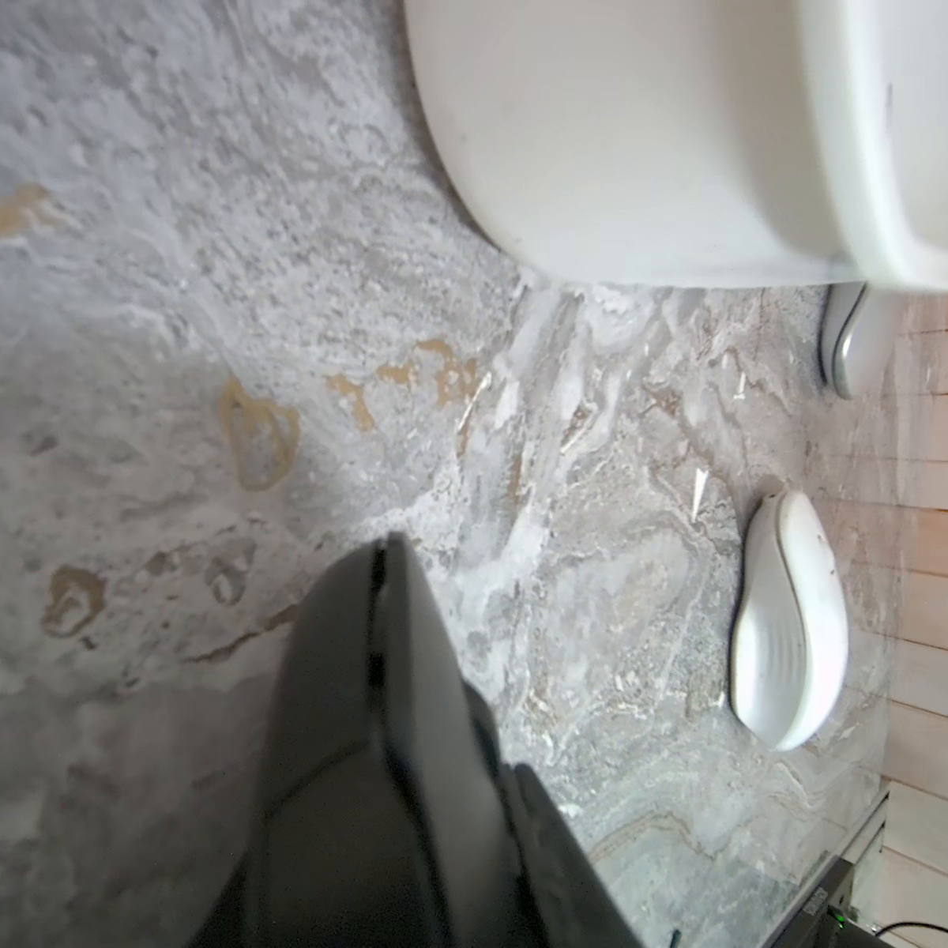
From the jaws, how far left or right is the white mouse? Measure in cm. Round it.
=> right by 15
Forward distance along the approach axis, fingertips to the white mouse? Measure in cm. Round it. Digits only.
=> 10
